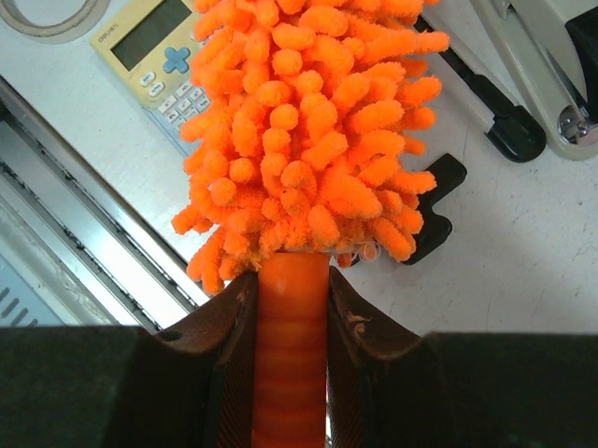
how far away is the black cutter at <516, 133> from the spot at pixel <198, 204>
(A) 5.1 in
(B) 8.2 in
B
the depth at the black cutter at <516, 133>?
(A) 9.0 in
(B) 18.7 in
A
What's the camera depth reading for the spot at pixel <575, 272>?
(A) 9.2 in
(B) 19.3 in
A
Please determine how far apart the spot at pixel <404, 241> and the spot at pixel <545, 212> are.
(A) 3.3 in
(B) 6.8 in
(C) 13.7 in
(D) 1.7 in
B
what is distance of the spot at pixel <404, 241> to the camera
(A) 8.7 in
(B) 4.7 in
B
